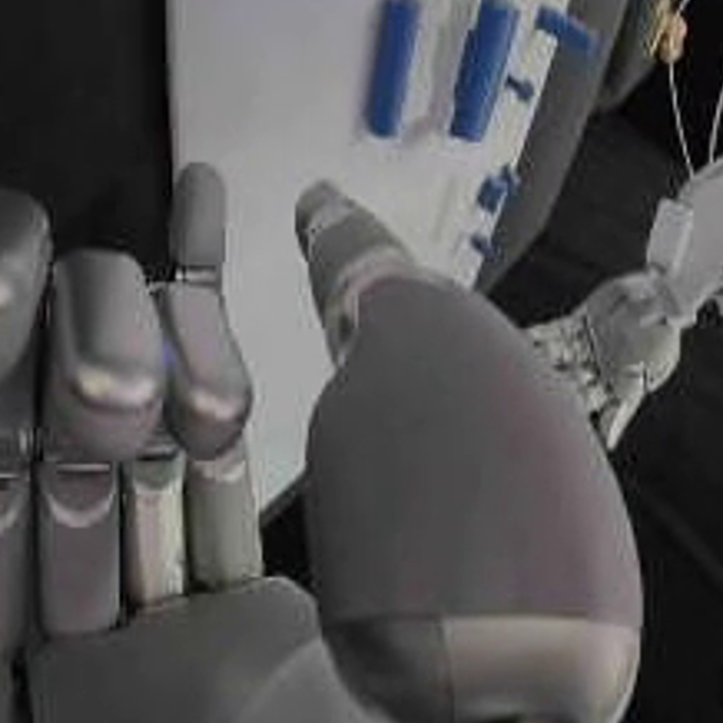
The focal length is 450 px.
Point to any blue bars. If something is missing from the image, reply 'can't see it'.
(465, 67)
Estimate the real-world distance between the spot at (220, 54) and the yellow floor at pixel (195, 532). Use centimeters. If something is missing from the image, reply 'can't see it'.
can't see it
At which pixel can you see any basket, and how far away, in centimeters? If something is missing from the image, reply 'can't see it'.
can't see it
